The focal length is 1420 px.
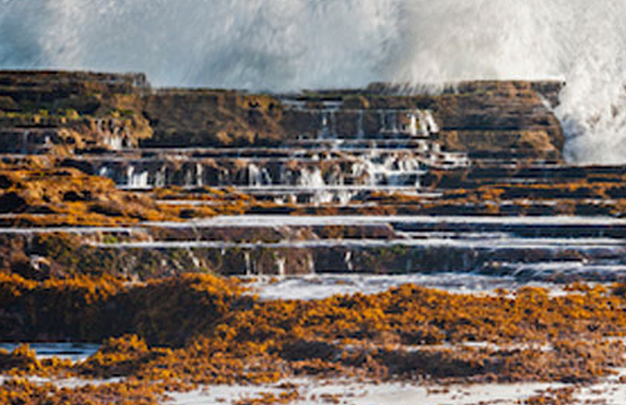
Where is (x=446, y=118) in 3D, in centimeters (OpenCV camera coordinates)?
(658, -410, 7035)

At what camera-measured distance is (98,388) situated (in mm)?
18414

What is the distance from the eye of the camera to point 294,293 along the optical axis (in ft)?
86.4

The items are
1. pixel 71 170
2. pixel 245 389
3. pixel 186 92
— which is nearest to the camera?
pixel 245 389

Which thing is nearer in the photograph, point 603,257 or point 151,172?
point 603,257

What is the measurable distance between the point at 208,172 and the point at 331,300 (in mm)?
28575

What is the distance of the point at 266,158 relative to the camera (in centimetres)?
5655

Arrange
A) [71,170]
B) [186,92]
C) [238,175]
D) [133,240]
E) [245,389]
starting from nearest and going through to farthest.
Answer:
[245,389] → [133,240] → [71,170] → [238,175] → [186,92]

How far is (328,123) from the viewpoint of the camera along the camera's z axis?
7019 cm

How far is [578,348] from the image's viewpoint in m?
20.3

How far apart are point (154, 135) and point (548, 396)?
54569 millimetres

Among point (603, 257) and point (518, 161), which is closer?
point (603, 257)

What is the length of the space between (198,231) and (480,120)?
136ft

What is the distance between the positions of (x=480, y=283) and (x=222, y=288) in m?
6.63

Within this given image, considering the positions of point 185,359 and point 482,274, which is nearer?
point 185,359

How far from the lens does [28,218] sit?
104 ft

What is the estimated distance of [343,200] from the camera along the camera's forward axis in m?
47.5

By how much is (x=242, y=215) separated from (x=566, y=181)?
52.2ft

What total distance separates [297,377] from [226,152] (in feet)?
136

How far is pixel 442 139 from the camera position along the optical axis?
6867 centimetres

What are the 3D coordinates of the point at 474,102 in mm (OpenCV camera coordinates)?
(8073, -4969, 71363)

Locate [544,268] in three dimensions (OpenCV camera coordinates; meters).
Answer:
(4.87, 1.39, 30.00)

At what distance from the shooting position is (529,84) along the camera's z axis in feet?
250
